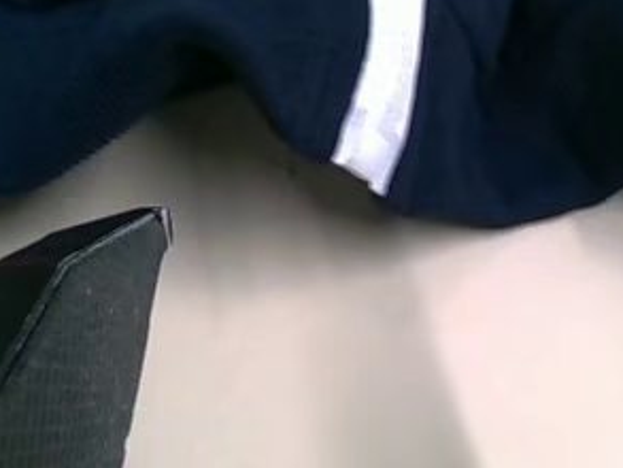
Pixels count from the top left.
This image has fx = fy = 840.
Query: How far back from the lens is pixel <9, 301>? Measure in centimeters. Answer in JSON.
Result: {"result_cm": 7.3}
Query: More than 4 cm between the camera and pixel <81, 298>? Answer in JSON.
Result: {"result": true}
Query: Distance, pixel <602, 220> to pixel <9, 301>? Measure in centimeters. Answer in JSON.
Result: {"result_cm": 14.5}
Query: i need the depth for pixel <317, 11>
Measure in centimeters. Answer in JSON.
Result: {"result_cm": 14.5}
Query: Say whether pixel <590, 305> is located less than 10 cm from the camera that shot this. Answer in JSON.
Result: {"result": false}
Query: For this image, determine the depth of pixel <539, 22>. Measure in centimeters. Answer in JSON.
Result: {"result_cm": 18.5}
